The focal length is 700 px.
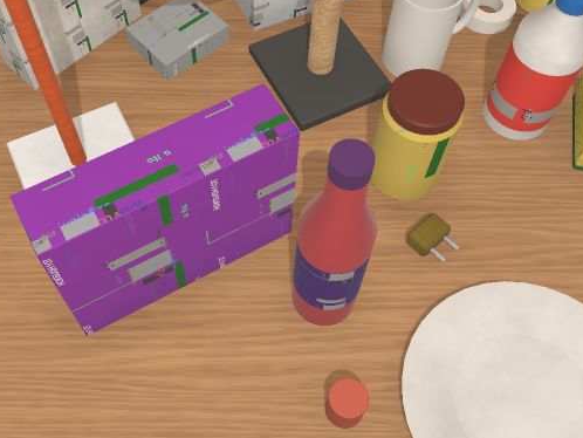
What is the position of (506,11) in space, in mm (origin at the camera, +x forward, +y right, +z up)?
(819, 249, 242)

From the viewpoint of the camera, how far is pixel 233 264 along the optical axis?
0.67m

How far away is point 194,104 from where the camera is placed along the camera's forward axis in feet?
2.49

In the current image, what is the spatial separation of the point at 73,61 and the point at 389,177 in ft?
1.26

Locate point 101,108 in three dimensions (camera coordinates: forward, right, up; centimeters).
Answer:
(73.3, -20.4, 11.9)

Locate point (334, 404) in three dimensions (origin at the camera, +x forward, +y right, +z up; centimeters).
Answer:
(57.1, 3.4, -15.0)

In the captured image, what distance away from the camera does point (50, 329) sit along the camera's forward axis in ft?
2.06

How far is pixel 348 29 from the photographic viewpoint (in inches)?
31.54

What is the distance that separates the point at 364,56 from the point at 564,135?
23.0cm

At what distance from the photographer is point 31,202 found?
501 millimetres

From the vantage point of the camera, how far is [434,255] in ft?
2.24

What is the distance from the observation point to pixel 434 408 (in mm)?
601

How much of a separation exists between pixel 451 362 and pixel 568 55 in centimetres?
29.6

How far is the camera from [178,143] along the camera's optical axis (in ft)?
1.74

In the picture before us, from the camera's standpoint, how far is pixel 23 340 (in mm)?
623
